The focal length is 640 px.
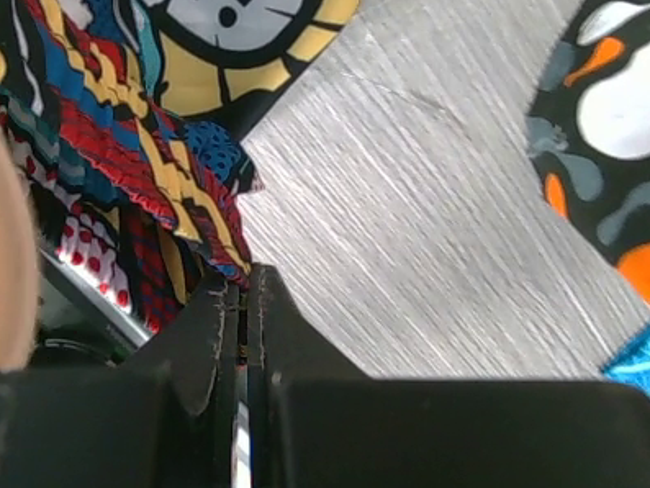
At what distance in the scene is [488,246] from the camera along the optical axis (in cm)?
29.1

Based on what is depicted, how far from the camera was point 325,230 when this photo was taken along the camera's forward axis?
0.952ft

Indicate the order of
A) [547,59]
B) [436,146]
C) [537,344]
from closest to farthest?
[547,59] → [436,146] → [537,344]

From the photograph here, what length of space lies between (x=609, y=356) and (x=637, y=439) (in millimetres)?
318

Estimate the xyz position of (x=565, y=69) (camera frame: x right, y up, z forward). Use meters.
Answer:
(0.084, 0.061, 0.229)

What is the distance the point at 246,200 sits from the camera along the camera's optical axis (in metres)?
0.28

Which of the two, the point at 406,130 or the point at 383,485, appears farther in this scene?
the point at 406,130

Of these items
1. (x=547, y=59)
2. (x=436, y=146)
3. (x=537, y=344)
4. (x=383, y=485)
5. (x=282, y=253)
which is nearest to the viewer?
(x=383, y=485)

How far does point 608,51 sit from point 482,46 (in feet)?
0.14

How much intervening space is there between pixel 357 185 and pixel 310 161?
0.02 meters

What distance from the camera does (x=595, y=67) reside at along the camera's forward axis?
0.22 meters

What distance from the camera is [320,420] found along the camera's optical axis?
0.03 meters

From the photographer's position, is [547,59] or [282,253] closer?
[547,59]

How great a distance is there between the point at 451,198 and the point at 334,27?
9.0 centimetres

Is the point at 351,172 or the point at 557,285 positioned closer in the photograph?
the point at 351,172

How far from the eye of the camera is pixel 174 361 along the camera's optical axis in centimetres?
8.6

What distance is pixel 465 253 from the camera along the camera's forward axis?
0.964 ft

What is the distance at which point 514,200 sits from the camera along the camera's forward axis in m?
0.28

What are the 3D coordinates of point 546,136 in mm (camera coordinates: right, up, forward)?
(79, 39, 237)

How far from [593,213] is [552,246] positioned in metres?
0.08

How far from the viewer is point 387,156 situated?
267 millimetres

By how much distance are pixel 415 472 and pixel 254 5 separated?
0.726 feet

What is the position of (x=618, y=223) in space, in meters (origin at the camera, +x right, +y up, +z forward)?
(0.091, 0.007, 0.209)
